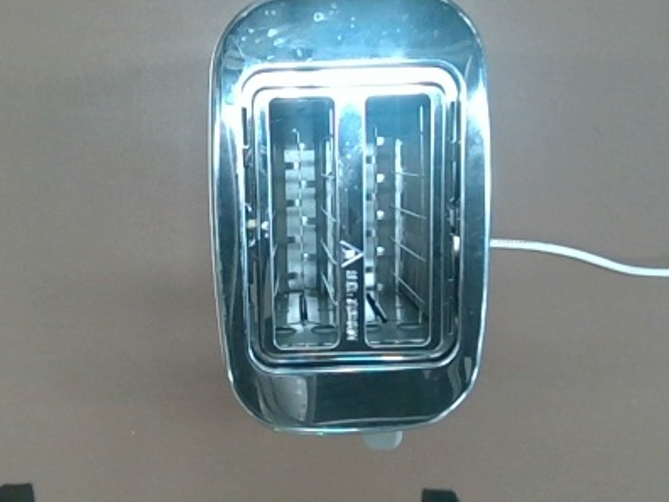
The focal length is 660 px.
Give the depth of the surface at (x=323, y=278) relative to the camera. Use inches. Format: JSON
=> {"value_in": 15.0}
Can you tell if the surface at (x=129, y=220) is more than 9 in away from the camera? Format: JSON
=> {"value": true}
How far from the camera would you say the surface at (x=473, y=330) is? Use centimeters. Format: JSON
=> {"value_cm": 38.2}
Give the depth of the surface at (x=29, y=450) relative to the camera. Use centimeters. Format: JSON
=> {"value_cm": 55.2}
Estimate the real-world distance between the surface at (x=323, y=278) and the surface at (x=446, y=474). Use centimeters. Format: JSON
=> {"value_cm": 29.4}
